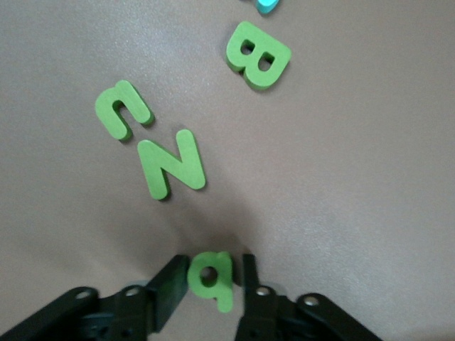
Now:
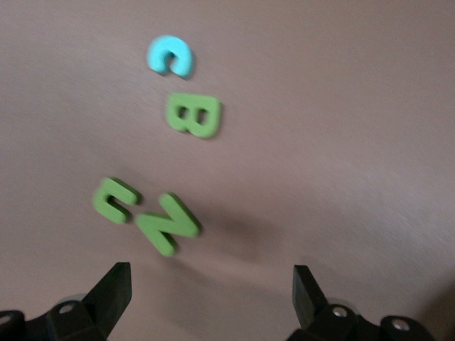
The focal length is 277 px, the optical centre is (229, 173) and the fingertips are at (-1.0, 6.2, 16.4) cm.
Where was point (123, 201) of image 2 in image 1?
[134, 116]
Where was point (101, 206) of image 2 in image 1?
[104, 110]
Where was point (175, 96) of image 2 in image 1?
[248, 28]
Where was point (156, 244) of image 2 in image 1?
[150, 181]
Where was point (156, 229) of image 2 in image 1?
[158, 165]
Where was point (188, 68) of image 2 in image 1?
[272, 3]
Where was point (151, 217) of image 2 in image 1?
[158, 148]
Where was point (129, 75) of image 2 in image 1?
out of view
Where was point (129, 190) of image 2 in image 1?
[146, 106]
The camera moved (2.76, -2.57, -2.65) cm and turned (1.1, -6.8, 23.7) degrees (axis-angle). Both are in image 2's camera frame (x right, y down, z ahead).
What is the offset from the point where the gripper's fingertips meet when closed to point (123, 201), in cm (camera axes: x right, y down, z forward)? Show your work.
In image 1: (134, 116)
Lens distortion: small
With the camera's turn undone = (134, 116) rotated by (-1.1, 6.8, -23.7) degrees = (156, 158)
Parallax in y = 158 - 201 = -43 px
Pixels from centre = 158 - 173 = -15 px
Depth = (focal length · move down - pixels from centre · move ahead) / parallax = (277 · (-2.57) - (-15) · (-2.65)) / (-43) = (-711.89 - 39.75) / (-43) = -751.64 / (-43) = 17.5 cm
Right of the camera = (x - centre x) · depth / focal length = (123 - 229) · 17.5 / 277 = -6.7 cm
Down from the camera = (y - centre y) · depth / focal length = (201 - 173) · 17.5 / 277 = 1.8 cm
From the fingertips = (right, down, depth) - fingertips = (-6.7, 1.8, 17.5) - (-1.0, 6.2, 16.4) = (-5.7, -4.4, 1.1) cm
Between the fingers? no
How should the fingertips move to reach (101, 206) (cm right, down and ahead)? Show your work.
In image 1: (104, 110)
Lens distortion: small
With the camera's turn undone = (104, 110) rotated by (-1.1, 6.8, -23.7) degrees = (128, 164)
Parallax in y = 164 - 206 = -42 px
Pixels from centre = 164 - 173 = -9 px
Depth = (focal length · move down - pixels from centre · move ahead) / parallax = (277 · (-2.57) - (-9) · (-2.65)) / (-42) = (-711.89 - 23.85) / (-42) = -735.74 / (-42) = 17.5 cm
Right of the camera = (x - centre x) · depth / focal length = (101 - 229) · 17.5 / 277 = -8.1 cm
Down from the camera = (y - centre y) · depth / focal length = (206 - 173) · 17.5 / 277 = 2.1 cm
From the fingertips = (right, down, depth) - fingertips = (-8.1, 2.1, 17.5) - (-1.0, 6.2, 16.4) = (-7.1, -4.1, 1.1) cm
Between the fingers? no
